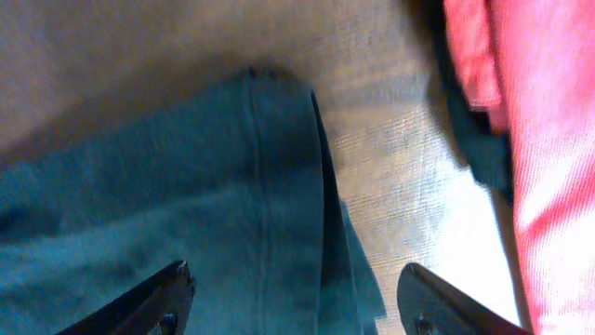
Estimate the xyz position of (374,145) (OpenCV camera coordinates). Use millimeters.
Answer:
(34, -9, 129)

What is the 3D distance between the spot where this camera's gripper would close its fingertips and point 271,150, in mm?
60

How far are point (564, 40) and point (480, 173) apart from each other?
0.048 metres

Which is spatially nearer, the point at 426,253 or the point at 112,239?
the point at 426,253

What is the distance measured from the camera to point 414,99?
12.0 centimetres

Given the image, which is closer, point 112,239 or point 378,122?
point 378,122

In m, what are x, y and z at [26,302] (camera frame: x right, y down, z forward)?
(-0.187, 0.095, 0.208)

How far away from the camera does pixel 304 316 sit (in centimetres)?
15.4

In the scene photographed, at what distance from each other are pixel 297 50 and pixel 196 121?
5.7cm

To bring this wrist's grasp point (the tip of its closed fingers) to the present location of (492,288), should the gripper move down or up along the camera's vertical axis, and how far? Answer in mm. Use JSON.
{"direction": "down", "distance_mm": 20}

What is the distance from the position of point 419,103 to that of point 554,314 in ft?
0.331

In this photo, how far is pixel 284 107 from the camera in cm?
13.1

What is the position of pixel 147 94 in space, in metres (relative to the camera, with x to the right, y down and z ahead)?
(-0.072, -0.035, 0.146)

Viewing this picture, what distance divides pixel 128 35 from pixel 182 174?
2.73 inches

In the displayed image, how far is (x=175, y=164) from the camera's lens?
0.492 ft

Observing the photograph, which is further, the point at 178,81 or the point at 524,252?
the point at 178,81

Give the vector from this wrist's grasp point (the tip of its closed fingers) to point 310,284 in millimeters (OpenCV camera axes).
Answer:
(8, 23, 54)

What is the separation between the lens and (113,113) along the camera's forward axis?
0.153m

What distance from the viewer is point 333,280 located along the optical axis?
0.145 metres

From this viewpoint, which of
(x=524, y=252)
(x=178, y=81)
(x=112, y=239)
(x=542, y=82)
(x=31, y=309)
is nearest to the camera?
(x=542, y=82)

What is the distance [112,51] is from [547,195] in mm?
190

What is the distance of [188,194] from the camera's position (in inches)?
6.01

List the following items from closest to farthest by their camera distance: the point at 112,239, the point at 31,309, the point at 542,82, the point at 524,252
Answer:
1. the point at 542,82
2. the point at 524,252
3. the point at 112,239
4. the point at 31,309

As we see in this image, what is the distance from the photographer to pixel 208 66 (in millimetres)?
135

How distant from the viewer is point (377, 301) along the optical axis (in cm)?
14.8

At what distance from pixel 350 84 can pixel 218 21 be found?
0.206ft

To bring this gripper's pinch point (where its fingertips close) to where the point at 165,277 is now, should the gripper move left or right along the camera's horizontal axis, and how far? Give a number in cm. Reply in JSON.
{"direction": "left", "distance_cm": 3.4}
